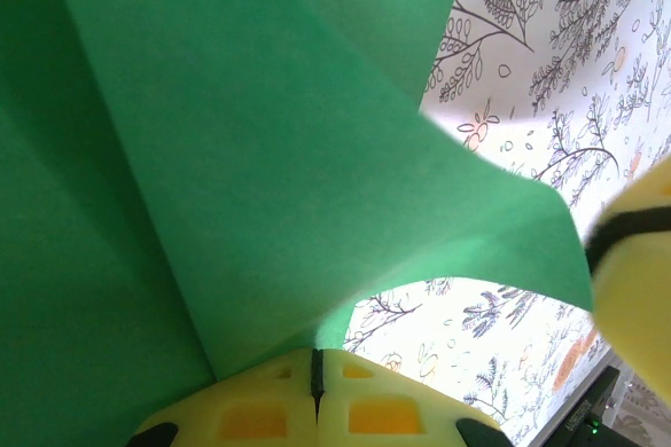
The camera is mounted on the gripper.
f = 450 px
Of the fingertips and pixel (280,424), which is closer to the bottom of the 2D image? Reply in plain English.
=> Pixel (280,424) is nearer the bottom of the 2D image than the fingertips.
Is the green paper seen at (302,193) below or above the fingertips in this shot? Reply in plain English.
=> The green paper seen at (302,193) appears above the fingertips in the shot.
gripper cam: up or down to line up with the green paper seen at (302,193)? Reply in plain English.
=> Shift up, then it points at the green paper seen at (302,193).
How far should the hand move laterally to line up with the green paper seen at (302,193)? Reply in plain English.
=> Estimate: 3mm left.
